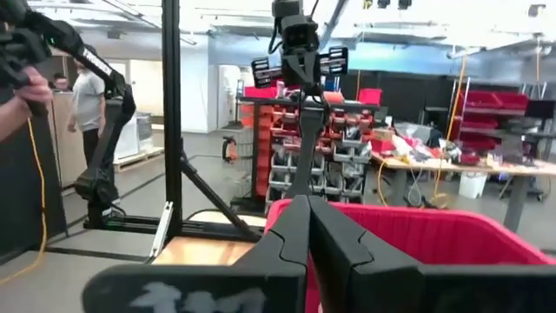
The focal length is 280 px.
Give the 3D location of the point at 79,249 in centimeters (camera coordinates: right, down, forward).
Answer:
(-145.4, 66.9, 201.7)

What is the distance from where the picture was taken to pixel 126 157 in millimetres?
3888

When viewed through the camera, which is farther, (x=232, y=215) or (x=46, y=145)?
(x=46, y=145)

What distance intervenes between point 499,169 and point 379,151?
0.935 meters

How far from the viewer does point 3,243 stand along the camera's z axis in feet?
6.148

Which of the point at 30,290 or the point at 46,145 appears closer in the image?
the point at 30,290

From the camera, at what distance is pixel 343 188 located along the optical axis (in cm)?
230.1

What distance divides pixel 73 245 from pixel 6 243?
0.373 meters

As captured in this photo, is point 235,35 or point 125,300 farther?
point 235,35

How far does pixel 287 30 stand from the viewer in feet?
1.655

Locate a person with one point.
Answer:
(88,90)

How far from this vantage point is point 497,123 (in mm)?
3537

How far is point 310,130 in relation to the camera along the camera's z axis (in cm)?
77.9

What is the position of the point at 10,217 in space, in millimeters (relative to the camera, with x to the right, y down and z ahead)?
(-1855, 413, 1918)

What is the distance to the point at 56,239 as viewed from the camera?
213.5 cm

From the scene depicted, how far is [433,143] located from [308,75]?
8.869 ft

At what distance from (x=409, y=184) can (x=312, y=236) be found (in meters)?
2.801

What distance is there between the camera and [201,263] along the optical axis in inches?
27.50
